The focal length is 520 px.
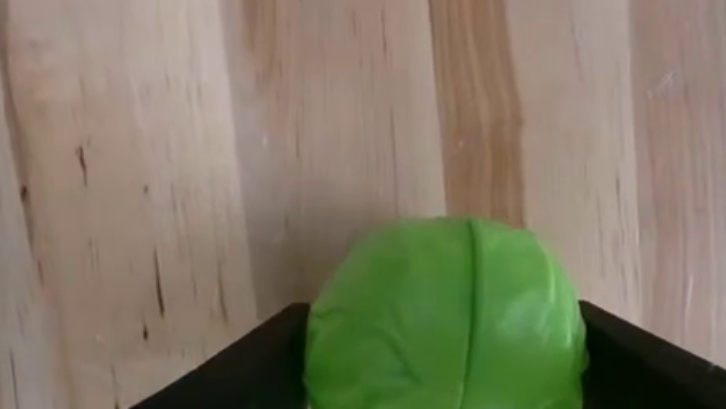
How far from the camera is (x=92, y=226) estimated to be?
11.6 centimetres

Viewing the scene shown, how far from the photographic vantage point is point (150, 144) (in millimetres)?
116

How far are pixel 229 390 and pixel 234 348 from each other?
1.6 cm

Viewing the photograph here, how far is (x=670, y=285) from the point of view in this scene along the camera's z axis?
0.396 ft

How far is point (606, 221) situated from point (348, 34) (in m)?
0.073

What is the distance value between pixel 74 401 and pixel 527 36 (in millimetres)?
130

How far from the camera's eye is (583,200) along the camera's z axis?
119 mm

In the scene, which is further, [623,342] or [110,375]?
[110,375]

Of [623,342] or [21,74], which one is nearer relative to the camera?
[623,342]

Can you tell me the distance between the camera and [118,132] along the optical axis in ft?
0.378

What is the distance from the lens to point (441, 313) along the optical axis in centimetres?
8.2

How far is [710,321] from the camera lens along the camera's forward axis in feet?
0.398

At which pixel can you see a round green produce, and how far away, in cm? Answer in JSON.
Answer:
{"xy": [445, 347], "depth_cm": 8.1}

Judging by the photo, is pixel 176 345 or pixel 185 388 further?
pixel 176 345

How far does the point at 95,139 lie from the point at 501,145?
8.8 centimetres

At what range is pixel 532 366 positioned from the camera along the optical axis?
81 mm

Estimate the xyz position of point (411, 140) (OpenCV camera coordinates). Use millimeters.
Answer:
(11, -14, 118)

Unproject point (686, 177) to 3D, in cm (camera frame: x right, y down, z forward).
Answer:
(7.7, -0.6, 11.9)
